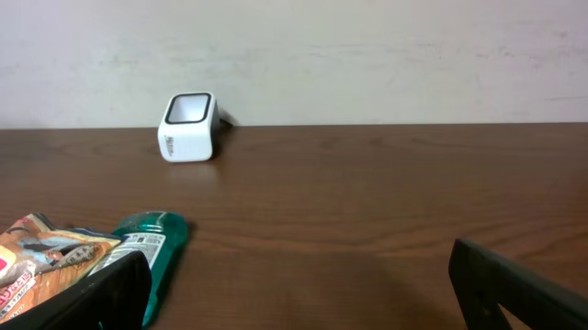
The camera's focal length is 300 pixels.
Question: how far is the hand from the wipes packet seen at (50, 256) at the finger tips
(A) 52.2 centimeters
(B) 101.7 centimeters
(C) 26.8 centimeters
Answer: (C)

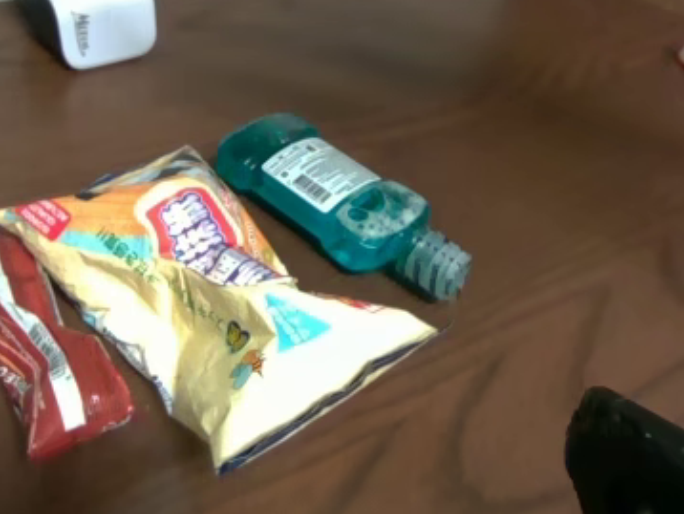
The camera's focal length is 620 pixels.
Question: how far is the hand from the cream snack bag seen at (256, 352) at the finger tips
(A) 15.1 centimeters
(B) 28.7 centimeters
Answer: (A)

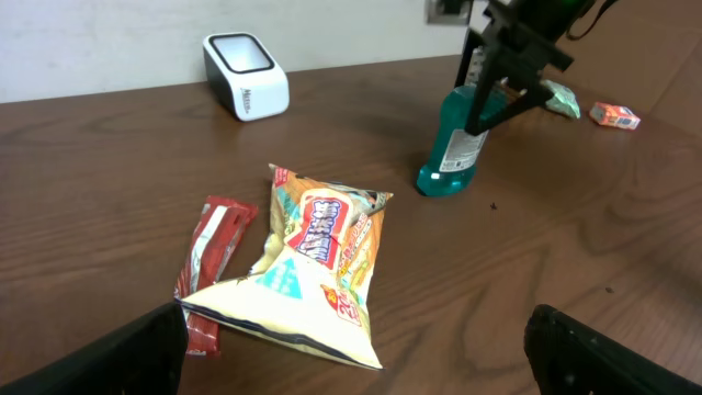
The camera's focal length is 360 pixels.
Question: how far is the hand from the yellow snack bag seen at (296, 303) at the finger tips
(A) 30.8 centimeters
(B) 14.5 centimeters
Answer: (B)

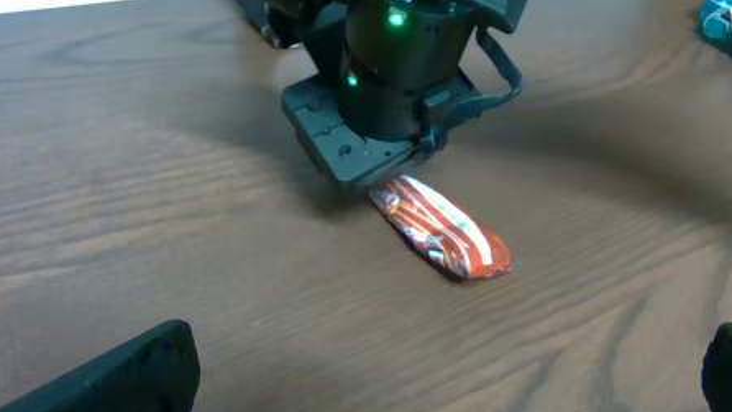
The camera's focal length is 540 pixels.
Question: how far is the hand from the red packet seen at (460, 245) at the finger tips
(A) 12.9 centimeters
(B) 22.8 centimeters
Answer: (B)

